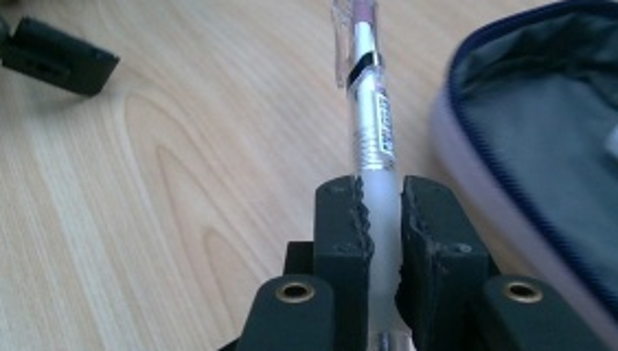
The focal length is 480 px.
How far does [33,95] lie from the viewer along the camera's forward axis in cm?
23.5

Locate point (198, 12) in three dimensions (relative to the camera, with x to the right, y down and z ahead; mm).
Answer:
(-60, -89, 267)

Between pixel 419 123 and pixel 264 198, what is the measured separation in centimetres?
7.4

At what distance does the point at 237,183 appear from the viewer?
7.58 inches

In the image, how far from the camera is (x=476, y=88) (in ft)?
0.60

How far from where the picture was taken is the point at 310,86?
0.733 feet

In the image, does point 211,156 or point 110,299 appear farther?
point 211,156

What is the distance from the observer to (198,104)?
0.730 ft

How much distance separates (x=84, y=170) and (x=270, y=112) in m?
0.08

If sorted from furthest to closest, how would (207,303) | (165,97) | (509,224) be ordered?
(165,97) → (207,303) → (509,224)

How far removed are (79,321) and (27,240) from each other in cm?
4.4

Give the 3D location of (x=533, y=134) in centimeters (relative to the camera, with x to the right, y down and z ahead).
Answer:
(8.5, -1.5, 17.5)

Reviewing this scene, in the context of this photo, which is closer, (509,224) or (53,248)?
(509,224)

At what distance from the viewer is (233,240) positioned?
0.580ft

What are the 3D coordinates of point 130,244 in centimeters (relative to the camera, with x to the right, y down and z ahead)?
(-6.6, 2.6, 18.0)

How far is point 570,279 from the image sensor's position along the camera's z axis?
119 mm

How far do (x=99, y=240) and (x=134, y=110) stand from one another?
0.222 feet

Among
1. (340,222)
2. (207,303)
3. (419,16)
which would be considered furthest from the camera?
(419,16)

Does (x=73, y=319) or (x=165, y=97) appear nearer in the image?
(x=73, y=319)

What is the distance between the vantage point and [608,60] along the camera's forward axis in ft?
0.64

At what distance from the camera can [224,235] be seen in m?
0.18

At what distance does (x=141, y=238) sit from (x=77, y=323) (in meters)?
0.04

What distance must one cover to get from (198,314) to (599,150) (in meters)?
0.16
